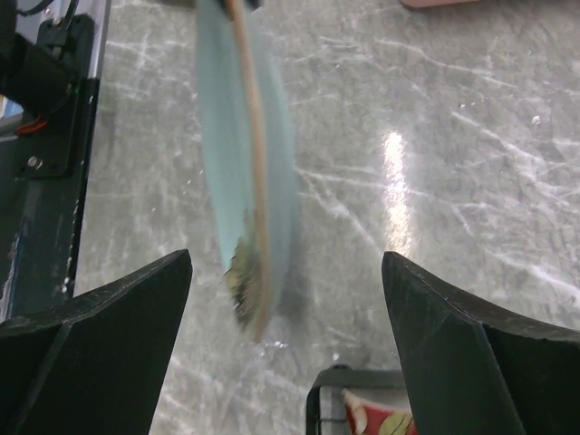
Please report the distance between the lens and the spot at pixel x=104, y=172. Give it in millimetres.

It's 371 mm away.

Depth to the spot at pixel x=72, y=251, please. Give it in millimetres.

356 mm.

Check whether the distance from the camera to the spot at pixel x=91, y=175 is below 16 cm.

No

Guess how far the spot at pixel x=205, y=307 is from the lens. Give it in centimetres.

Maybe 31.6 cm.

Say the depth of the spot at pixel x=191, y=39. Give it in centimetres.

About 38.7 cm.

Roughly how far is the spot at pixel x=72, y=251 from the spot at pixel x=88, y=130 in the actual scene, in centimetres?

13.2 cm or so.

